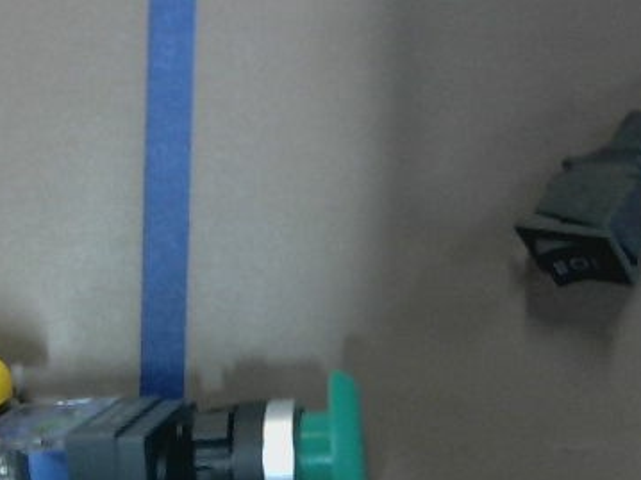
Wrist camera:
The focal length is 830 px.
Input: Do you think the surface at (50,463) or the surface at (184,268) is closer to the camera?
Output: the surface at (50,463)
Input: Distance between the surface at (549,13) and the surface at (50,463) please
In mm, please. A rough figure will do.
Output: 136 mm
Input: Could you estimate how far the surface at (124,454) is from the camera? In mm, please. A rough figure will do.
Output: 145 mm
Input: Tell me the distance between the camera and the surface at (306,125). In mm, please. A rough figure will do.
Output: 181 mm
